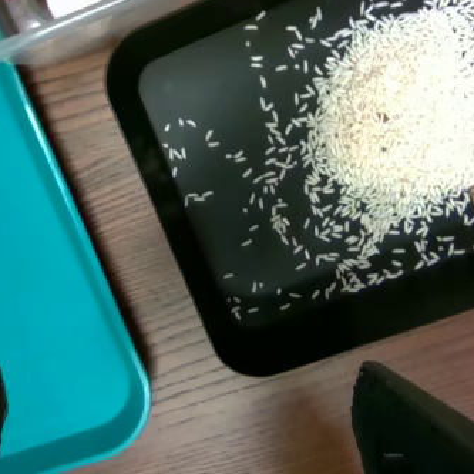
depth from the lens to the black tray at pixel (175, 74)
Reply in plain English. The black tray sits about 9.8 inches away.
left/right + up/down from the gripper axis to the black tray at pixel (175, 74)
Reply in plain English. The gripper should go 0.1 inches left and 1.5 inches up.
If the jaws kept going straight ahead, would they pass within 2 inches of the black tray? yes
